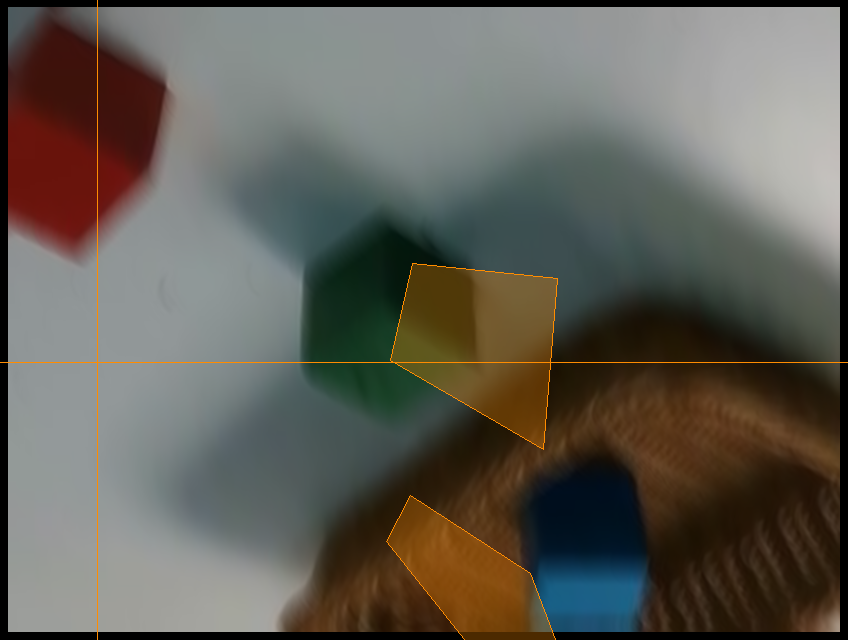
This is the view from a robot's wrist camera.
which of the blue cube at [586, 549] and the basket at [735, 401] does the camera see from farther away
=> blue cube
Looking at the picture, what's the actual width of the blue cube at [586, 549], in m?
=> 0.055
